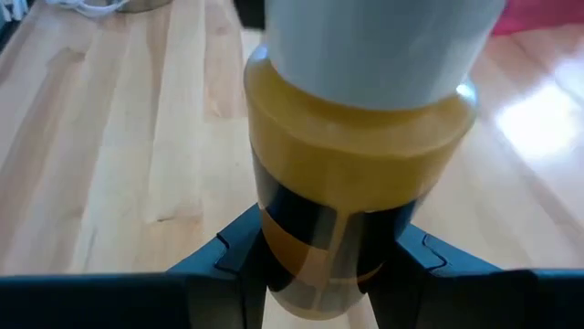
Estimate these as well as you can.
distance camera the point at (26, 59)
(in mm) From the look of it, the point at (26, 59) is 333 millimeters from the camera.
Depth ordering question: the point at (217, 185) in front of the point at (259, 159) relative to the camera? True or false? False
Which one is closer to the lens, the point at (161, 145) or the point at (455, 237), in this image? Checking the point at (161, 145) against the point at (455, 237), the one with less depth is the point at (455, 237).
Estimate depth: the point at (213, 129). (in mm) From the lens, the point at (213, 129) is about 270 millimeters away.
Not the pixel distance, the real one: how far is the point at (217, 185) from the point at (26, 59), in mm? The direct distance between the point at (217, 185) and the point at (26, 59) works out to 292 millimeters.
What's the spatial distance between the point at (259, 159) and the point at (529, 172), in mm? The point at (529, 172) lies at a distance from the point at (259, 159) of about 267 millimeters.
